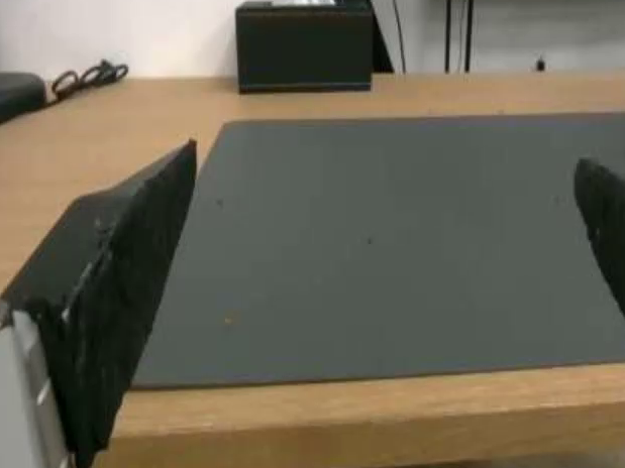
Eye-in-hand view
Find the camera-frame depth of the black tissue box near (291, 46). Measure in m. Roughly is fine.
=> It's about 0.73 m away.
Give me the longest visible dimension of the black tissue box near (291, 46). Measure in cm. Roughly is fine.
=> Around 20 cm long.
